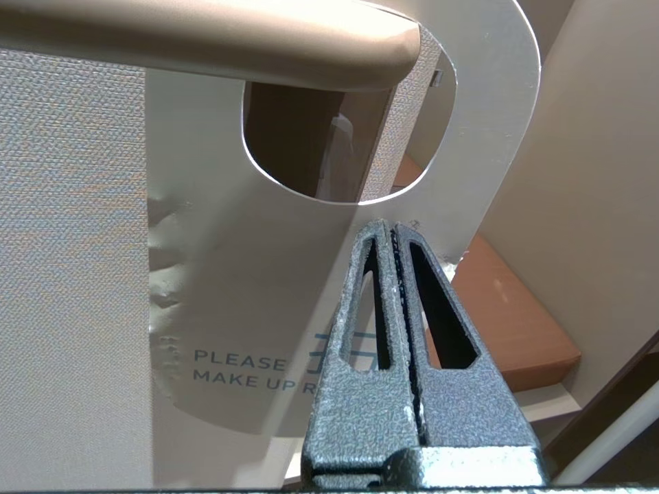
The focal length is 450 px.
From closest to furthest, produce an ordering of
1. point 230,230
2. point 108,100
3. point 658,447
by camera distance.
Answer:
point 230,230 < point 108,100 < point 658,447

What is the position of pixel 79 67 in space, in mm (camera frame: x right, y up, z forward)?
(-81, 58, 149)

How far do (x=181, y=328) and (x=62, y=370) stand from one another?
0.118m

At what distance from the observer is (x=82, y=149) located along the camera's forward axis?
0.164 metres

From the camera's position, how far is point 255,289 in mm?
137

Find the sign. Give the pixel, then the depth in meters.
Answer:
(321, 274), 0.135 meters

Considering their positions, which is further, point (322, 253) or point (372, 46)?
point (322, 253)

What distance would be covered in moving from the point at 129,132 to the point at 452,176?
0.117 metres

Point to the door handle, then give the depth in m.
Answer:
(184, 48), 0.081 m

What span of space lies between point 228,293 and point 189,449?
216mm

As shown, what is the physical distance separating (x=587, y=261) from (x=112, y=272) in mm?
835

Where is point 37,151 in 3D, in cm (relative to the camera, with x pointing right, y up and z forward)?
(-10.1, 3.3, 16.0)

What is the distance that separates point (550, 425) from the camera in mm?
878

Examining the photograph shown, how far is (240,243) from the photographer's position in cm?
12.8

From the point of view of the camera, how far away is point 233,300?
14.0 centimetres

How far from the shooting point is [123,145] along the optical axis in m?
0.167

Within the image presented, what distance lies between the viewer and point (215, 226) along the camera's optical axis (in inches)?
4.89

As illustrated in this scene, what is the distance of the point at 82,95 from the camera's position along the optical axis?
15.4cm

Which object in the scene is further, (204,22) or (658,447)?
(658,447)
